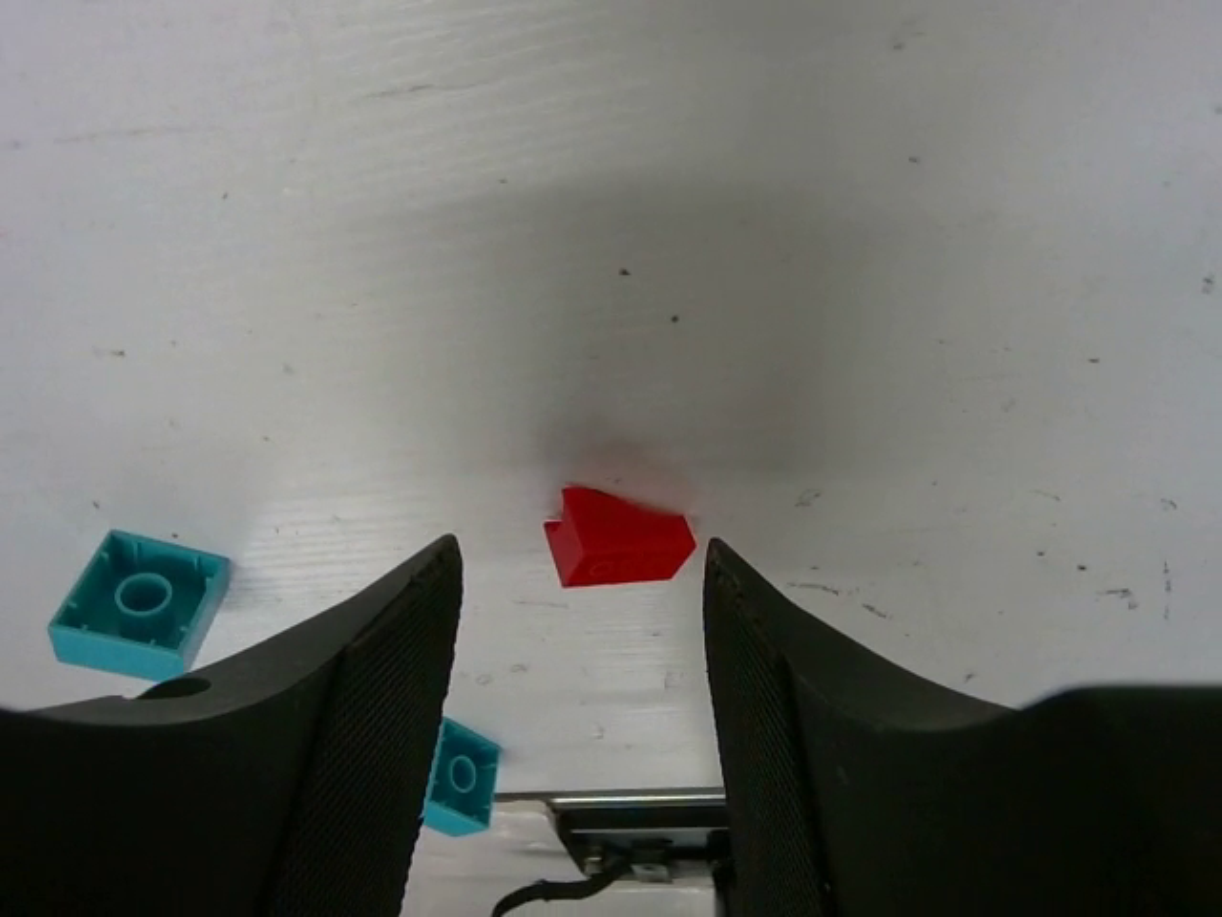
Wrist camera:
Q1. Find the true width of the red lego. Answer in cm.
A1. 2.1

Q2. The red lego — real length? Answer in cm.
A2. 3.7

